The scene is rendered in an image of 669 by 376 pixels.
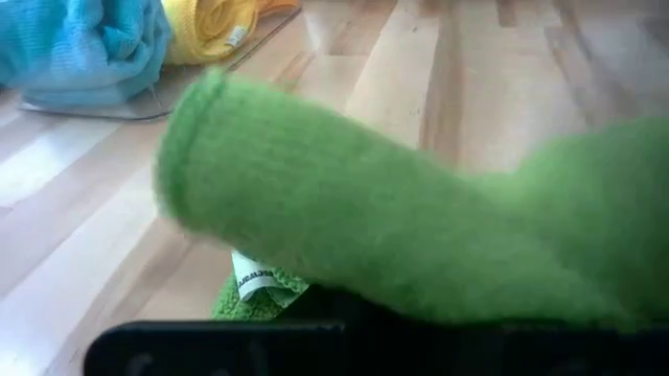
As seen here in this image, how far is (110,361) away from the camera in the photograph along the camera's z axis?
36mm

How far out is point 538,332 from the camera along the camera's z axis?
35mm

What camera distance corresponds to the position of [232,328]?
35 millimetres

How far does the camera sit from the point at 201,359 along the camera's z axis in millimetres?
36

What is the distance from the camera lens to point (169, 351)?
0.116ft

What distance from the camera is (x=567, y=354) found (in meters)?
0.036
